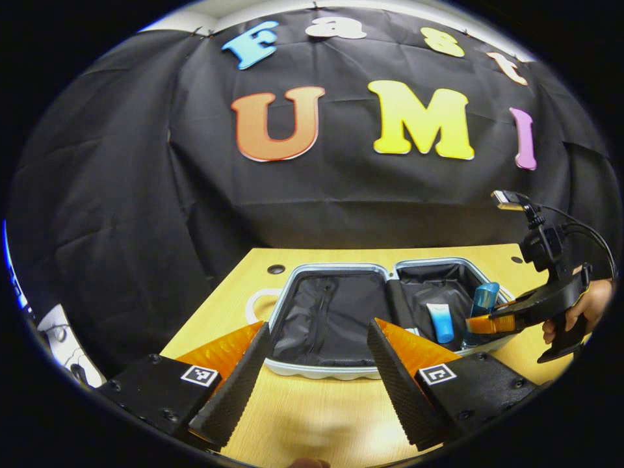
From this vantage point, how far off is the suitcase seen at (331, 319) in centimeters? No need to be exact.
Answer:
~33 centimetres
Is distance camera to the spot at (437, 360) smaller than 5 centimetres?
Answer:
no
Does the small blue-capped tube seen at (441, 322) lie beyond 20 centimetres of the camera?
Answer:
yes
